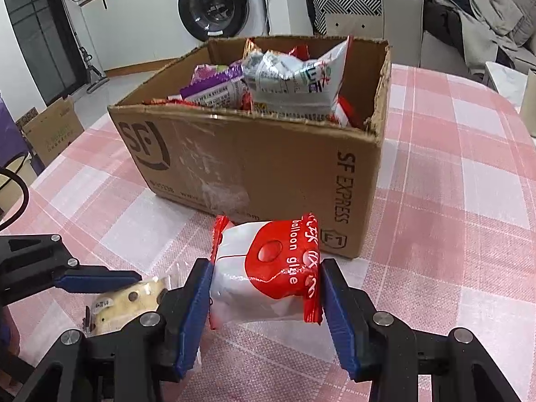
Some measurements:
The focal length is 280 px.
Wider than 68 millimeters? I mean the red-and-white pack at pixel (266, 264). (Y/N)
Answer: N
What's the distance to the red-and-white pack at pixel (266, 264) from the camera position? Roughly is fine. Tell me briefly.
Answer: 112 millimeters or so.
